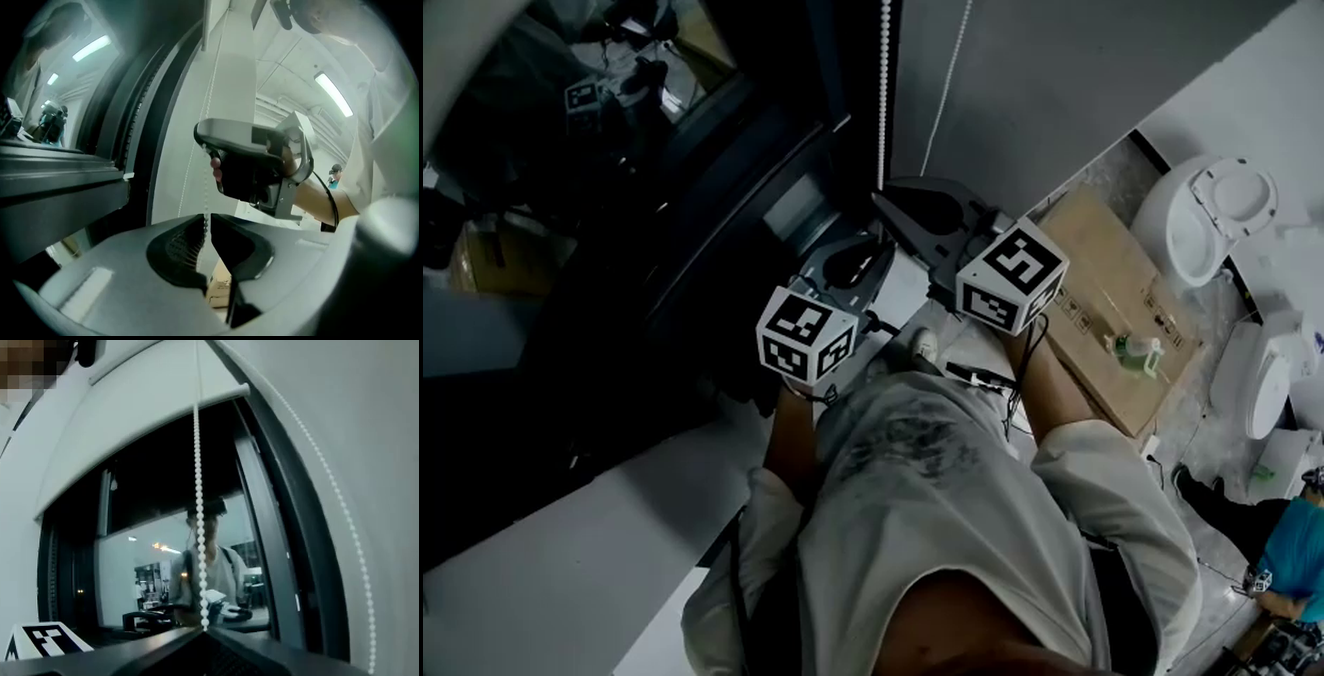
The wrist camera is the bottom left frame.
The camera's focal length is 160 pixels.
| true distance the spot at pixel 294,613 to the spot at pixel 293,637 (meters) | 0.03 |
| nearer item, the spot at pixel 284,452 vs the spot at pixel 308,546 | spot at pixel 308,546 |
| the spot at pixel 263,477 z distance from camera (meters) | 0.27 |
